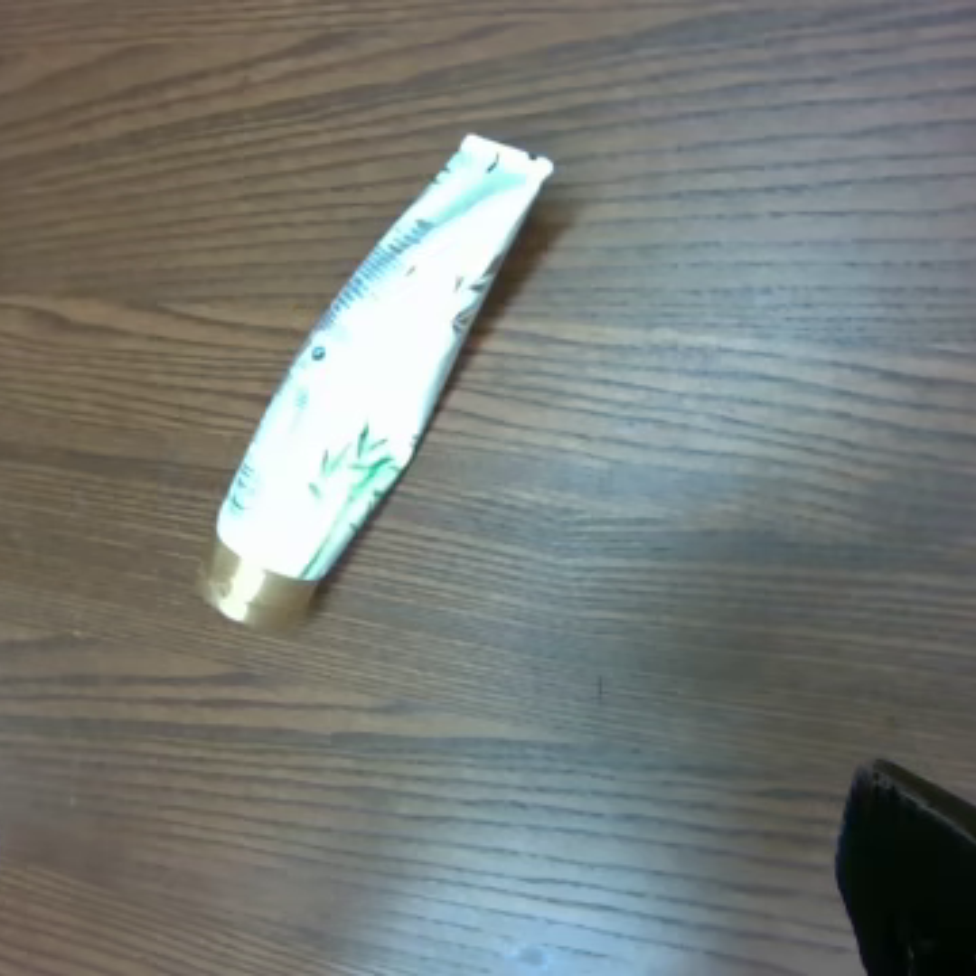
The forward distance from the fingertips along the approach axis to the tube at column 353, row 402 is 24.5 centimeters.
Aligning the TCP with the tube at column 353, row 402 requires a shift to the left.
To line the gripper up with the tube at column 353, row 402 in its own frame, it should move 2.3 centimeters left and 4.0 centimeters down.
